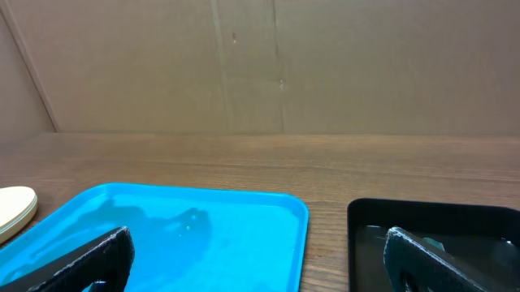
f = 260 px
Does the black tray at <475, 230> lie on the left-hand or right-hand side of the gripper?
Right.

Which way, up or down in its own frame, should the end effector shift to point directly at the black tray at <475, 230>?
Down.

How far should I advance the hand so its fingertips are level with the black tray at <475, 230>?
About 0.163 meters.

